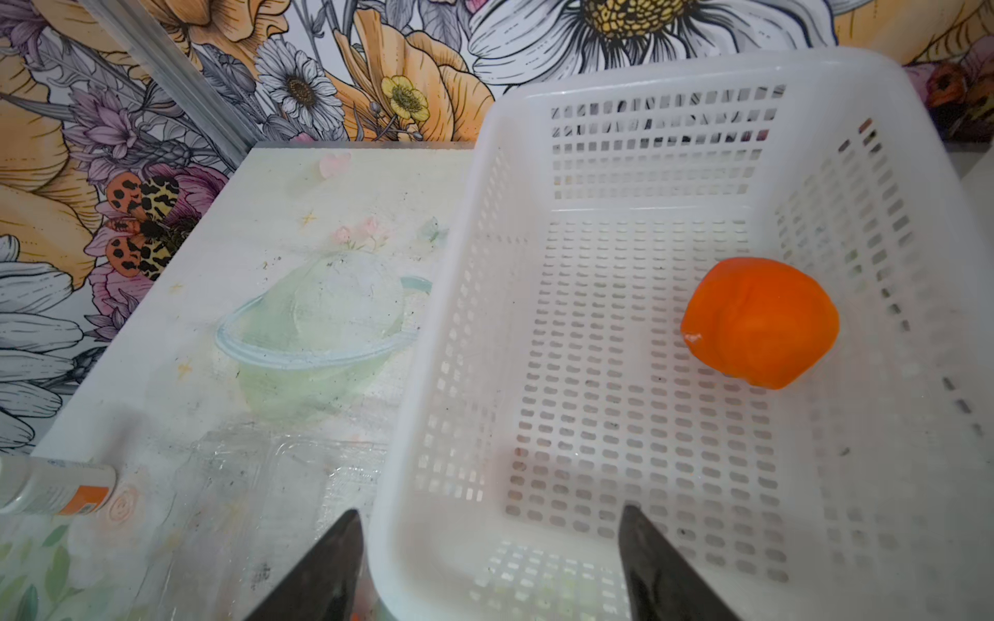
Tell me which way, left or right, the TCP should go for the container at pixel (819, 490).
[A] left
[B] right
B
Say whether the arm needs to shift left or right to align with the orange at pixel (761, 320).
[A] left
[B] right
B
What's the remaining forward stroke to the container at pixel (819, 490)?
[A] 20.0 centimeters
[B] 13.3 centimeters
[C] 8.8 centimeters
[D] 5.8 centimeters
C
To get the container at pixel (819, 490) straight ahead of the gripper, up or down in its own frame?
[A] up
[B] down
B
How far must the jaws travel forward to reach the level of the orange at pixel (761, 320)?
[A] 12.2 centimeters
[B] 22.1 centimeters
A
